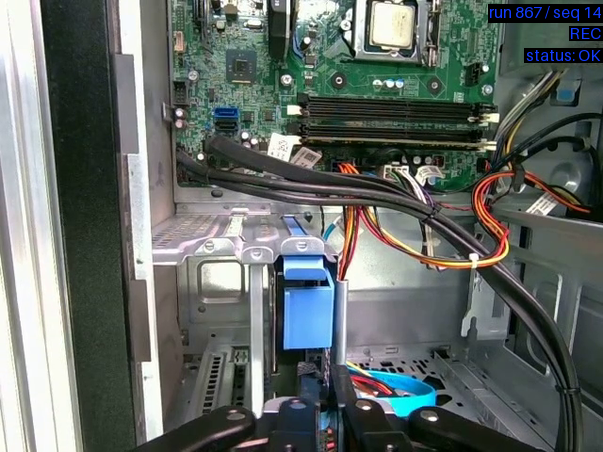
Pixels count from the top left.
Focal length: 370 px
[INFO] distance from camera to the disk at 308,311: 0.153 m
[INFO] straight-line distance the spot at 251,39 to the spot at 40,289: 0.216 m
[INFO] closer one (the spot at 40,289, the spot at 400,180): The spot at 40,289
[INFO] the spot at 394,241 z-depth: 0.231 m
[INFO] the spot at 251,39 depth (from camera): 0.263 m
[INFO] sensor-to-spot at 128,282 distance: 0.130 m
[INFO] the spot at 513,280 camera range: 0.220 m
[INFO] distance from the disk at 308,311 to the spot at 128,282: 0.069 m
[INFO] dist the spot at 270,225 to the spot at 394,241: 0.079 m
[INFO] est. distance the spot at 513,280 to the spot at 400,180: 0.096 m
